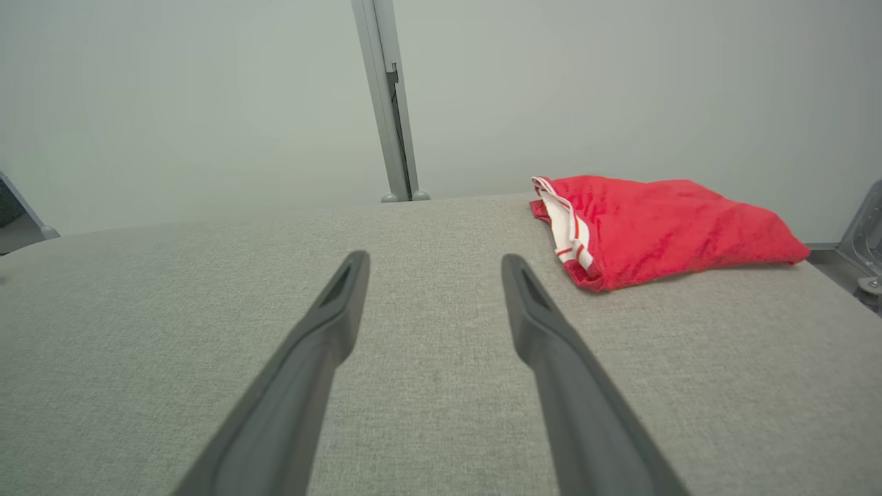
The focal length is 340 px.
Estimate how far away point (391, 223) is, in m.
0.395
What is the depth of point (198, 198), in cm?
78.3
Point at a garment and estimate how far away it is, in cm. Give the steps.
Pixel: (641, 231)
Opposite edges: (553, 234), (788, 227)
Apparent size = sqrt((788 - 553)^2 + (234 - 227)^2) = 235 px
Physical size: about 20.2 cm
Distance from the camera = focal length * physical size / apparent size = 340 * 20.2 / 235 = 29.2 cm
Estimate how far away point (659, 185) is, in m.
0.351
